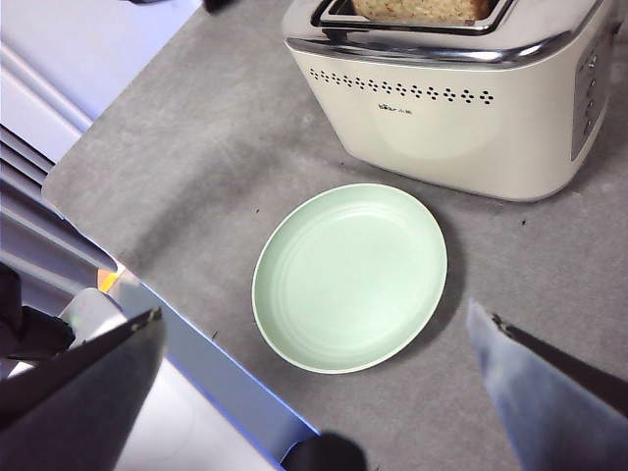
Of pixel (221, 111) and the plate at pixel (347, 276), the camera is farther from pixel (221, 111).
Along the camera's viewing axis, pixel (213, 202) is 58.9cm out.
Depth comparison of pixel (321, 287) and pixel (471, 53): the farther is pixel (321, 287).
Going straight from pixel (383, 213) to the plate at pixel (347, 276) covers 7.6cm.
Looking through the camera, pixel (384, 49) is about 31.9cm away.
By my estimate, pixel (183, 230) is 58.5cm from the camera.
